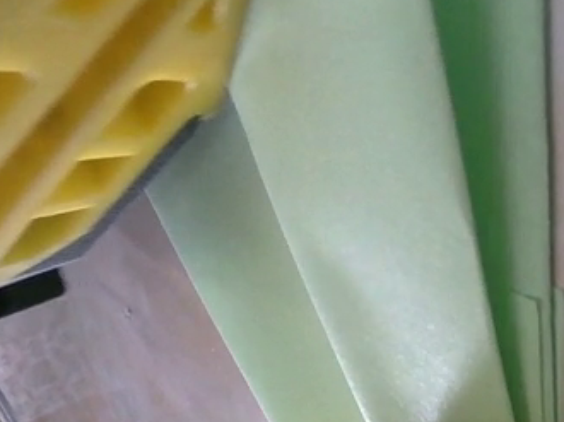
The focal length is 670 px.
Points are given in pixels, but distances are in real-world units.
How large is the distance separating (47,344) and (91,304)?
0.300ft

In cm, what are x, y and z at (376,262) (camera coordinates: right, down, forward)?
(1.1, 0.6, 7.8)

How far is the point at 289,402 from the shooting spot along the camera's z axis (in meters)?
0.115

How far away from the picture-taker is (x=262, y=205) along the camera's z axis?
0.100 meters

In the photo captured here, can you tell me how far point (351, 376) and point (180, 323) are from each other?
6.5cm

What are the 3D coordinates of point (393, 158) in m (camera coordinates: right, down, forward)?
(0.012, -0.005, 0.070)

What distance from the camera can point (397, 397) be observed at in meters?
0.084

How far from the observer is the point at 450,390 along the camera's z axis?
75 mm

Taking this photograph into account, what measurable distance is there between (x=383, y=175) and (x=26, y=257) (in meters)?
0.049

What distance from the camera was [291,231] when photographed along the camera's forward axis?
0.296 ft

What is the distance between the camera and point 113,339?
0.649 ft

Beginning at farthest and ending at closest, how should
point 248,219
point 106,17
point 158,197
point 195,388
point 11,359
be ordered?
point 11,359, point 195,388, point 158,197, point 248,219, point 106,17

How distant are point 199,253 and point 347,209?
4.9 cm

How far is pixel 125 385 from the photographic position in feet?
0.662

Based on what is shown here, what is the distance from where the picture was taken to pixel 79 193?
8.6cm

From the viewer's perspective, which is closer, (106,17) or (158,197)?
(106,17)

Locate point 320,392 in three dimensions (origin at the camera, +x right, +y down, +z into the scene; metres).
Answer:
(0.006, 0.029, 0.105)

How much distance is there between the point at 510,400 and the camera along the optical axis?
69 millimetres

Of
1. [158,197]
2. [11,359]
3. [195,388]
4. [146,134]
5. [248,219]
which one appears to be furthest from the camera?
[11,359]

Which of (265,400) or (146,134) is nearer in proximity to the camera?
(146,134)

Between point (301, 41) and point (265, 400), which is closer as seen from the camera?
point (301, 41)

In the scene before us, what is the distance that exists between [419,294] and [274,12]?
3.4 centimetres
